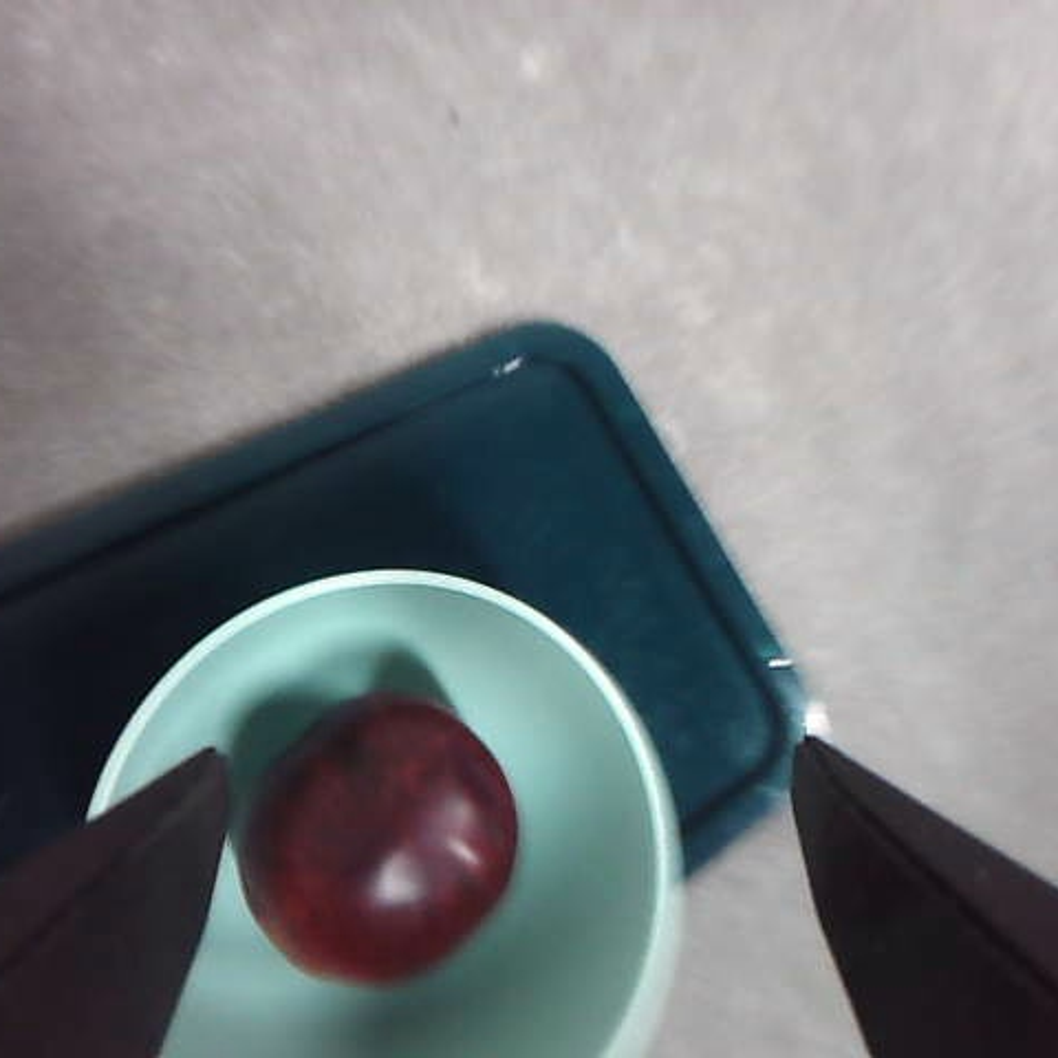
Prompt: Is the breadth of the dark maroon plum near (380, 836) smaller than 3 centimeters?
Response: No.

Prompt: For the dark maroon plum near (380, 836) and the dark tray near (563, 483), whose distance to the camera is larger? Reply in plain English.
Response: I think the dark tray.

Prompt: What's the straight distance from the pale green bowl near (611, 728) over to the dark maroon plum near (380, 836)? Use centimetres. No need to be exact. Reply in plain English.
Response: ~6 centimeters

